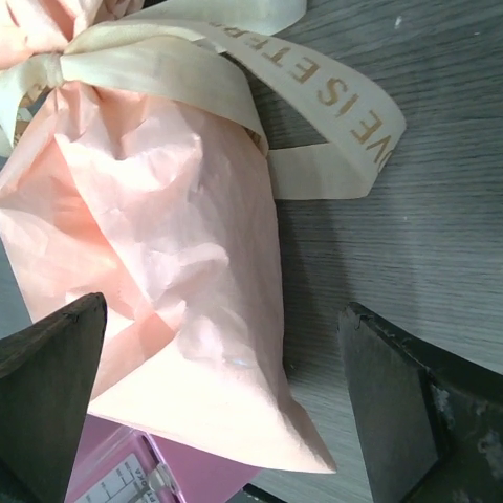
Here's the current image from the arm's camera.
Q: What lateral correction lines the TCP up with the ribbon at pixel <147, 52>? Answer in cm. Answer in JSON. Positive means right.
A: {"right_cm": -2.9}
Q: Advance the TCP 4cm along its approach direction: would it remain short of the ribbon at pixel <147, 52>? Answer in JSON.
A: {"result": true}
